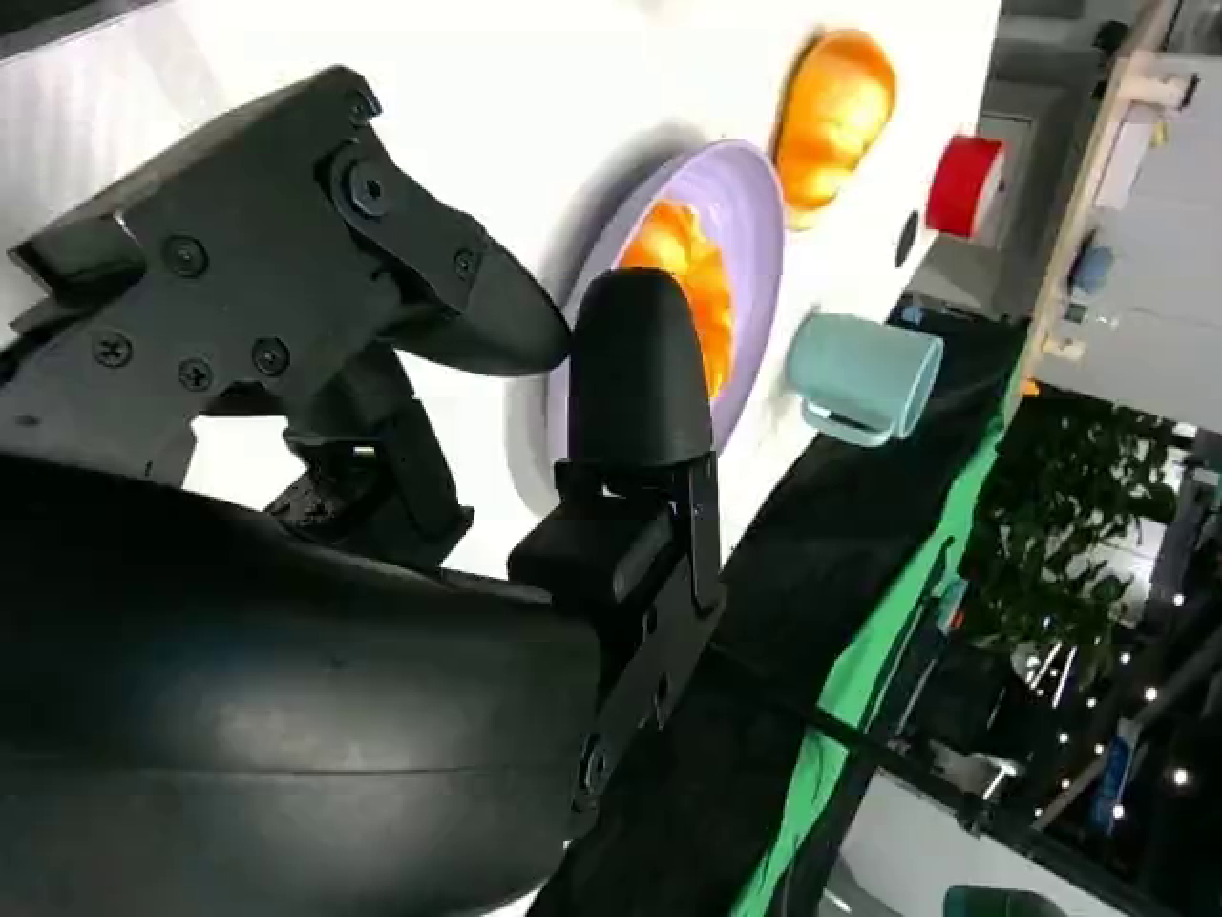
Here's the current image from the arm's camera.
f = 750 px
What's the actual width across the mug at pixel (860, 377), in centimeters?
11.2 cm
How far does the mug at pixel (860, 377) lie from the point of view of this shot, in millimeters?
534 mm
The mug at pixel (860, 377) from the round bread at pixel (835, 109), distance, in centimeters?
19.8 cm
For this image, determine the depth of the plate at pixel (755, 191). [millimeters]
370 mm
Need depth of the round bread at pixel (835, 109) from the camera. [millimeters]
392 mm
